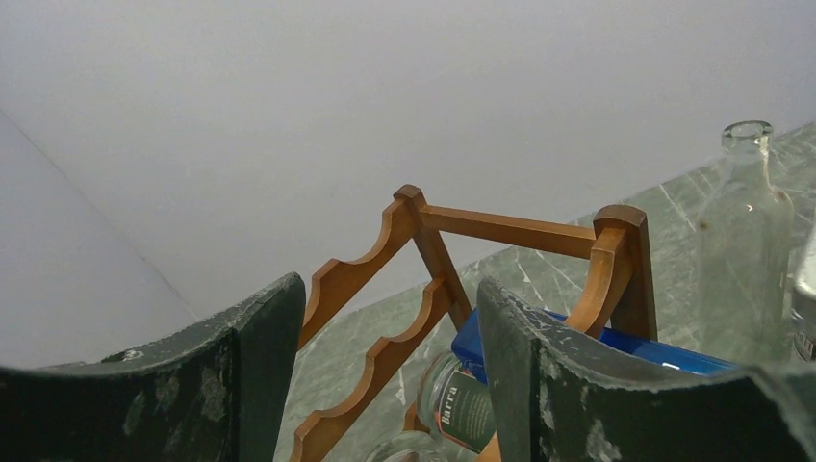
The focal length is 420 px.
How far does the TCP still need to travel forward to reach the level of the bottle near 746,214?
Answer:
0.139 m
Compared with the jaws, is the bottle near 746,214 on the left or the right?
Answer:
right
